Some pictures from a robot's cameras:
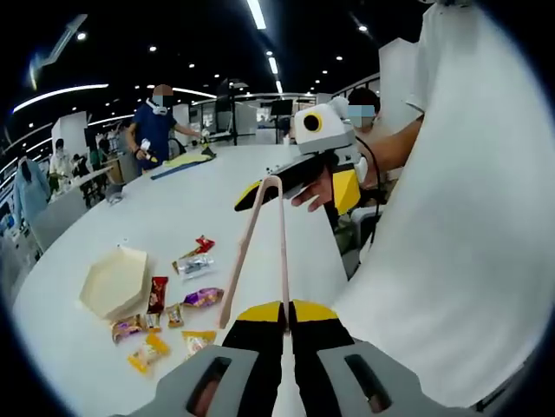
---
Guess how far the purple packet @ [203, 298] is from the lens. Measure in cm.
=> about 25.8cm
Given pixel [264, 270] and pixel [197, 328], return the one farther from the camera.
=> pixel [264, 270]
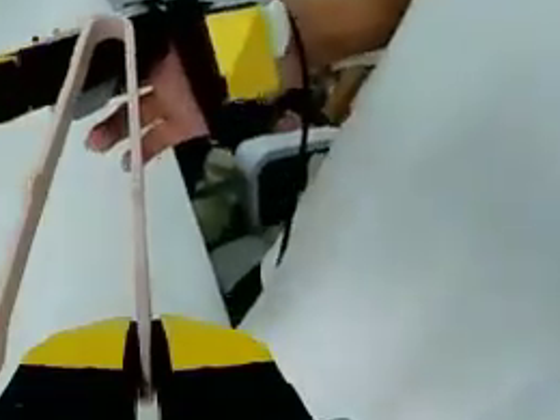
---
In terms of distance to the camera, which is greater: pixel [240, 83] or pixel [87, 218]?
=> pixel [87, 218]
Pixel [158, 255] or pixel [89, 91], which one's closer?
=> pixel [89, 91]
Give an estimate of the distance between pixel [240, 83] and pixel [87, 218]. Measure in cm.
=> about 32.7cm
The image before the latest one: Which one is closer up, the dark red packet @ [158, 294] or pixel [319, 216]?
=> the dark red packet @ [158, 294]
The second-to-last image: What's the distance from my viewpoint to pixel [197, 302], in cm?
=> about 25.0cm
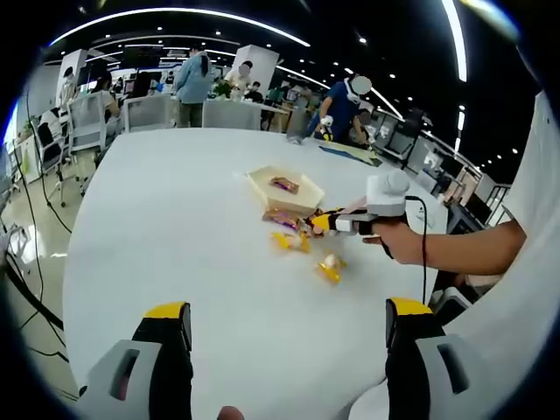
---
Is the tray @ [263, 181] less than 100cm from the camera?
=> yes
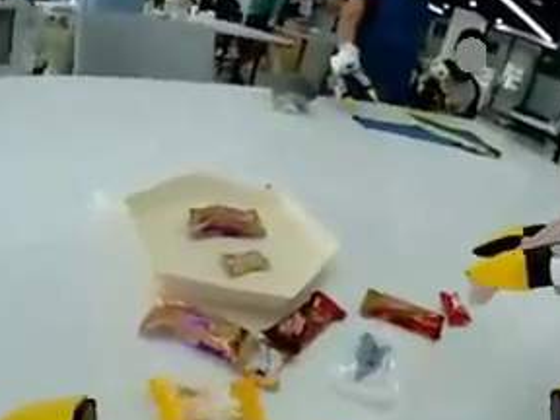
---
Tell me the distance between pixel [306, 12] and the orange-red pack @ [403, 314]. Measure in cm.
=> about 558.7cm
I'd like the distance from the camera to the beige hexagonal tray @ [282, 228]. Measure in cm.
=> about 46.7cm
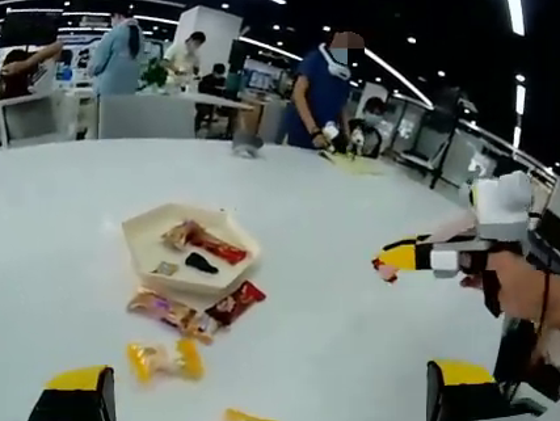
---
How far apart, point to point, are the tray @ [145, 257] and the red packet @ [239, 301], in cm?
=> about 14.9cm
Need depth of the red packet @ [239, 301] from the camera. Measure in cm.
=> about 33.6cm
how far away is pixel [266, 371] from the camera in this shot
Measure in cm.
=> about 26.3cm
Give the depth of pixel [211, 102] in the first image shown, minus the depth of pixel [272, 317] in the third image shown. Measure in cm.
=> 451.9cm
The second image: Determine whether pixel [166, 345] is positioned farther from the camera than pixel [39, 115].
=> no
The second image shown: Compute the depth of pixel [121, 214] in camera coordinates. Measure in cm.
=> about 43.2cm
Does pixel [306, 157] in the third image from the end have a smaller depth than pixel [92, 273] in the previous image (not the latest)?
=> no
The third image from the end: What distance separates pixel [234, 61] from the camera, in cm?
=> about 432.2cm
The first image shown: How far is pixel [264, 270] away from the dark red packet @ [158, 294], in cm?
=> about 21.5cm
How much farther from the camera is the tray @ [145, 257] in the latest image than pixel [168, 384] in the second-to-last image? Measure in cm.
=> 12.0cm
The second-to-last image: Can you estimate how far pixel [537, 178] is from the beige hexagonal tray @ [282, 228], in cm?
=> about 112.0cm
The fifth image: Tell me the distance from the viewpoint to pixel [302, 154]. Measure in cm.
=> about 133.5cm
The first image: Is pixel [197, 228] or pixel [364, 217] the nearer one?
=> pixel [197, 228]
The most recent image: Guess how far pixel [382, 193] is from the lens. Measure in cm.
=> about 111.9cm
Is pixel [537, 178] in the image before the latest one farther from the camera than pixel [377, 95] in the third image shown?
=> no
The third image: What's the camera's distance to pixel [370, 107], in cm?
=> about 497.1cm
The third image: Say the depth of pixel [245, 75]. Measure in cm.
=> about 304.0cm
